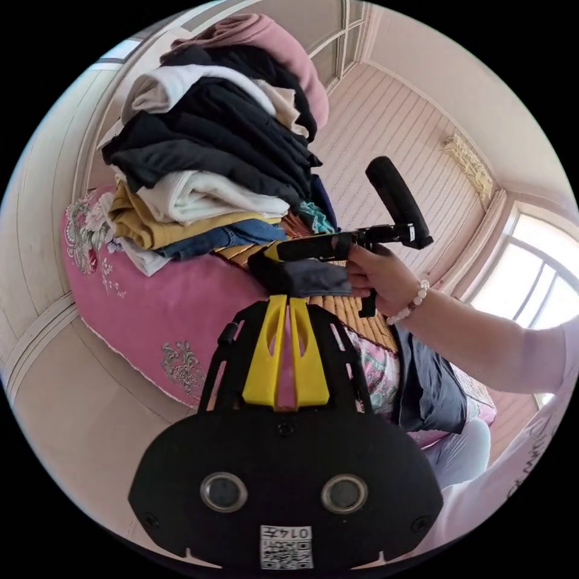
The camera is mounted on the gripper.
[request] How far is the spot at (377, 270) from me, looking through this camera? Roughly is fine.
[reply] 179mm.
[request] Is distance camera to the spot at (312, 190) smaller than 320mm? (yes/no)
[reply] No.
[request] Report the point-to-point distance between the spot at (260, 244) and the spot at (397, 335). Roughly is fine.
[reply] 411mm.
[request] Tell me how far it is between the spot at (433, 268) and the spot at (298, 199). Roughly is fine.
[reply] 2850mm.
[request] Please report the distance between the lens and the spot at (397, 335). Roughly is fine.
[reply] 373mm.
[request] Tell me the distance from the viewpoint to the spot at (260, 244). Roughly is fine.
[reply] 400mm.
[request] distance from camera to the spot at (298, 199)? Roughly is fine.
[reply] 334mm.
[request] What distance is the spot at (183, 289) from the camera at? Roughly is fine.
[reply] 217mm.
